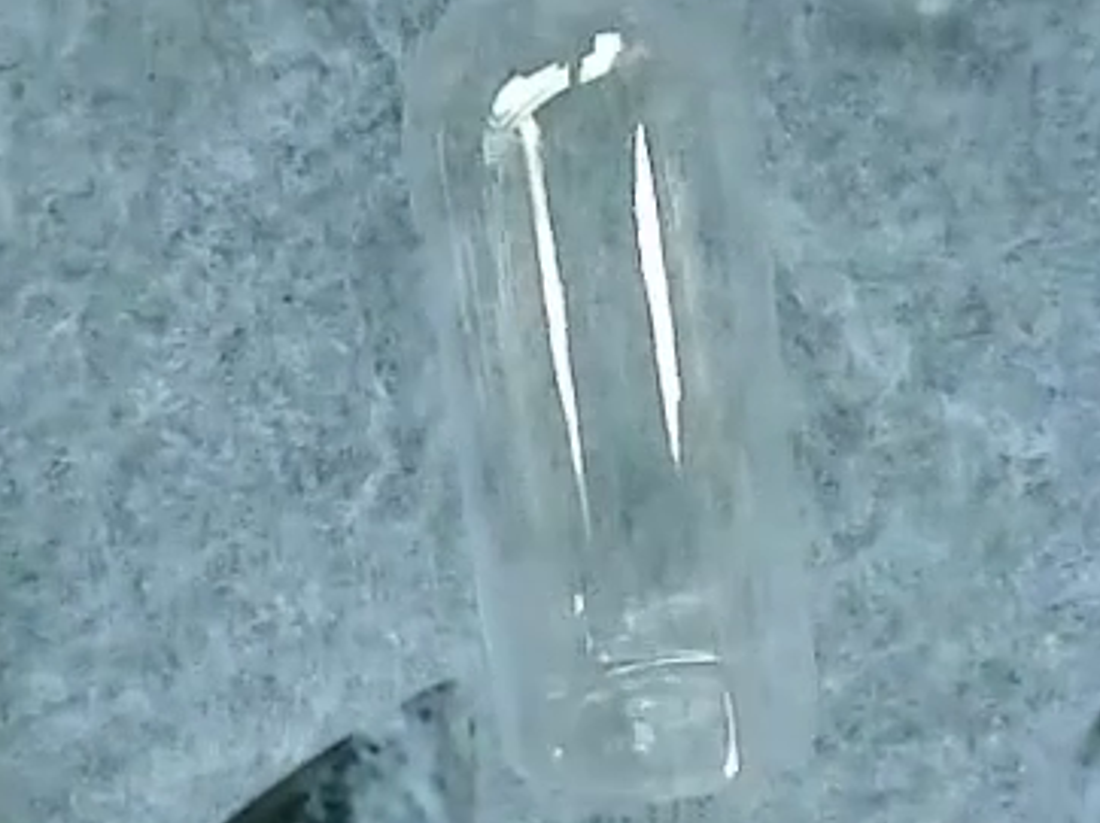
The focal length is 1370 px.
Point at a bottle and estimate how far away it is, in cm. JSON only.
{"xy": [578, 159], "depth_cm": 17.9}
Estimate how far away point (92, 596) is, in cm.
20.2
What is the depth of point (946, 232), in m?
0.18
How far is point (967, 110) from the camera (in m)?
0.17
